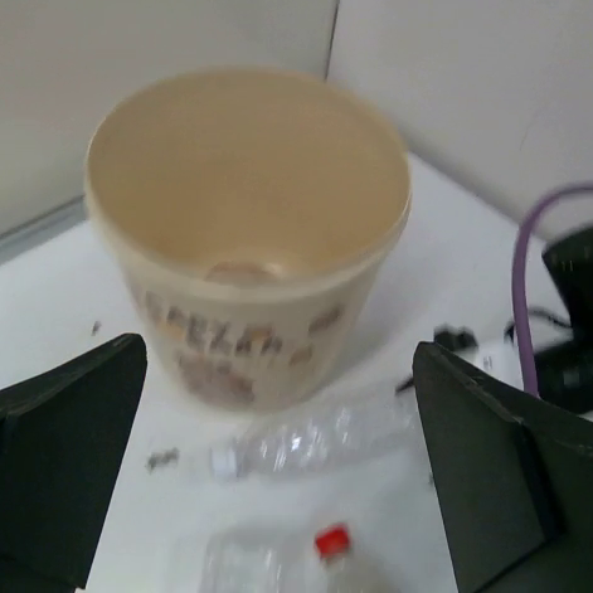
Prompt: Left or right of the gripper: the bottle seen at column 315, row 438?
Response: From what I can see, right.

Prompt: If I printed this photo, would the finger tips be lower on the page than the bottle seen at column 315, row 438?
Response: Nope.

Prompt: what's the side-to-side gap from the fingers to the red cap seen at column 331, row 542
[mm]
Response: 36 mm to the right, more or less.

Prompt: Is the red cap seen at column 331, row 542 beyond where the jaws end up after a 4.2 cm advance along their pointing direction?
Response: nope

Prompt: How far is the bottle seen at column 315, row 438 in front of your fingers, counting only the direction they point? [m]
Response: About 0.116 m along the axis.

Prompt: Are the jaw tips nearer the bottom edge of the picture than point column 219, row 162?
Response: Yep.

